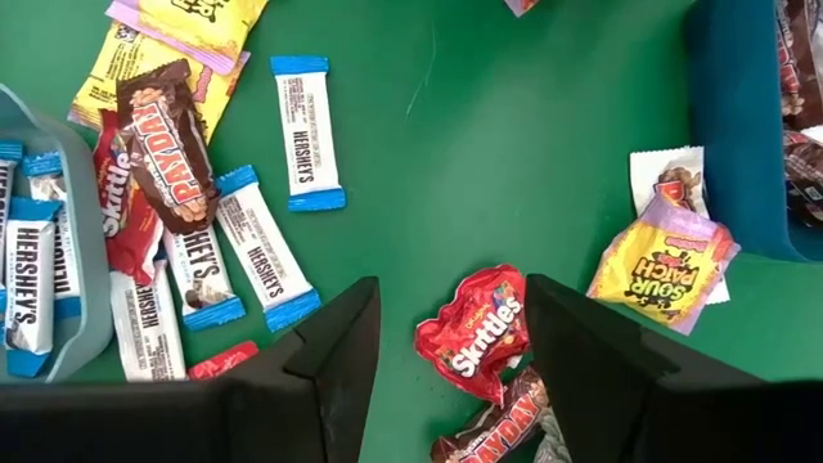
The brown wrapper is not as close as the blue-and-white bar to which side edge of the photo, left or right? Right
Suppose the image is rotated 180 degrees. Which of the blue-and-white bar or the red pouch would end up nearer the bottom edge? The blue-and-white bar
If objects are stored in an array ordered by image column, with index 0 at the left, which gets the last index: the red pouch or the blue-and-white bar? The red pouch
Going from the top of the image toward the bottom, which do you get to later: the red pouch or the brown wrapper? The red pouch
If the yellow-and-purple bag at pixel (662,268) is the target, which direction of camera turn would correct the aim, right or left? Right
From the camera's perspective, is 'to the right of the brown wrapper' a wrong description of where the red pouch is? No
